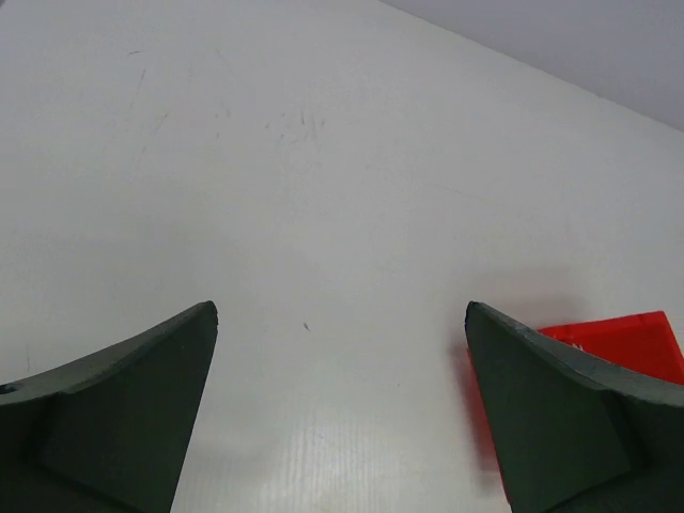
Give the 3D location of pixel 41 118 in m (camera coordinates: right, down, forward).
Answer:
(-0.231, -0.115, 0.326)

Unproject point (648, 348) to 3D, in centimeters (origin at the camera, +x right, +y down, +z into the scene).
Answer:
(26.7, 7.2, 35.3)

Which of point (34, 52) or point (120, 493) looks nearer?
point (120, 493)

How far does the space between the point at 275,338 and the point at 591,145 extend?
49.7cm

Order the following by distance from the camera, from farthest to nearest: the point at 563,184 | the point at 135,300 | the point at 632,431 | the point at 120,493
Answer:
the point at 563,184, the point at 135,300, the point at 120,493, the point at 632,431

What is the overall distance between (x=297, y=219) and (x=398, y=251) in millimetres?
97

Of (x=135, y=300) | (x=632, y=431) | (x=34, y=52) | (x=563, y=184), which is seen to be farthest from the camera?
(x=563, y=184)

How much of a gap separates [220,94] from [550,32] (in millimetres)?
437

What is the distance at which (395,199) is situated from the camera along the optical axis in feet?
1.336

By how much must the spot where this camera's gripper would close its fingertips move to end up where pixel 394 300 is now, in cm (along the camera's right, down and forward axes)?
(5.1, 1.4, 21.7)

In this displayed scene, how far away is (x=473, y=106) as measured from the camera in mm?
497

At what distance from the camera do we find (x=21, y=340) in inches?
10.63

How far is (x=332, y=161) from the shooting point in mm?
399

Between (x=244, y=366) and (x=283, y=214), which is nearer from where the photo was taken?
(x=244, y=366)

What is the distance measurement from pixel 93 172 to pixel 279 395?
0.223 m

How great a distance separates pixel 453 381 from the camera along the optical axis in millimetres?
358

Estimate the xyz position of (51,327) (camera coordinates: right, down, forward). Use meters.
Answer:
(-0.190, 0.041, 0.278)

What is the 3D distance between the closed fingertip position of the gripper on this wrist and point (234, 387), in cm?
18.1

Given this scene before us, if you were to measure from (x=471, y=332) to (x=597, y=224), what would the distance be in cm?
44.4

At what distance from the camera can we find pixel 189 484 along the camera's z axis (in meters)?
0.270

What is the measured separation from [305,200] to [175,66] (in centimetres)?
17.3

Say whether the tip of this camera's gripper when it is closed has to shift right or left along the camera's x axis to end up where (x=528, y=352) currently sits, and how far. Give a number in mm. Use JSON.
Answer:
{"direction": "right", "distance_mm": 47}

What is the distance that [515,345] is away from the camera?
106 mm

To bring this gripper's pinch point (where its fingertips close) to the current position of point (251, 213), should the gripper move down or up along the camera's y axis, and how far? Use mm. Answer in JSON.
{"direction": "up", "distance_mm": 61}

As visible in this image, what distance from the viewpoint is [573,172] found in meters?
0.514

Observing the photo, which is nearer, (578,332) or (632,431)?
(632,431)

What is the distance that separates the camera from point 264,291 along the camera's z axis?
0.333m
